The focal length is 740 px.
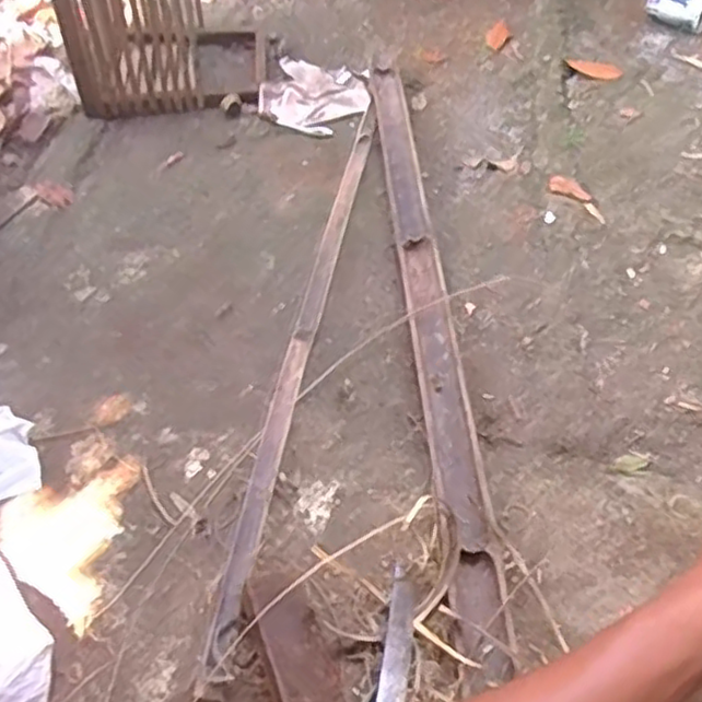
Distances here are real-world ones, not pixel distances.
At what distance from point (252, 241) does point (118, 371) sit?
316mm

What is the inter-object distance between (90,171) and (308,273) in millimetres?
525

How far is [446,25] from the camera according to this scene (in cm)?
167.6

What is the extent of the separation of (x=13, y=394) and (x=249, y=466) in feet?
1.202

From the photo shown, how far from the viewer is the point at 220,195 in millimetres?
1329

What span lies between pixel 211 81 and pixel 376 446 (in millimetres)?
918

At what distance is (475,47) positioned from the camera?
1.603 meters

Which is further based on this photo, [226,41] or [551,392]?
[226,41]

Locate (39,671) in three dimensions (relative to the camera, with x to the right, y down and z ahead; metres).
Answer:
(-0.321, 0.331, 0.801)

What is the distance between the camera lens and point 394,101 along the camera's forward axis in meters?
1.458

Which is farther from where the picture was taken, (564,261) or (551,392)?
(564,261)

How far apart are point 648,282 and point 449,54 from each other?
760mm

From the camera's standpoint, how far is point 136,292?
120.1 cm

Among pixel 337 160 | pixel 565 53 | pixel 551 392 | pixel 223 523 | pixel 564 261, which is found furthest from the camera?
pixel 565 53

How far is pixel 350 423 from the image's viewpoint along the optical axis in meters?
1.011

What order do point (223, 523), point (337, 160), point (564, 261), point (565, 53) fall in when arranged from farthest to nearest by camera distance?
1. point (565, 53)
2. point (337, 160)
3. point (564, 261)
4. point (223, 523)

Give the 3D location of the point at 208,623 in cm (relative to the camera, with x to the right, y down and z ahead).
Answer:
(-15.6, 29.9, 84.0)

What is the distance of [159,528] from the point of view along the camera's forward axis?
3.037 ft

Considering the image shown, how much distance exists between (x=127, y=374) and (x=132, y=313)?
11.7 centimetres

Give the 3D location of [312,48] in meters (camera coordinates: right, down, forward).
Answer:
(-0.087, -0.680, 1.640)

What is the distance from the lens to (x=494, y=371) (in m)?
1.042

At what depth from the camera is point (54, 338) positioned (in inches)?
44.60
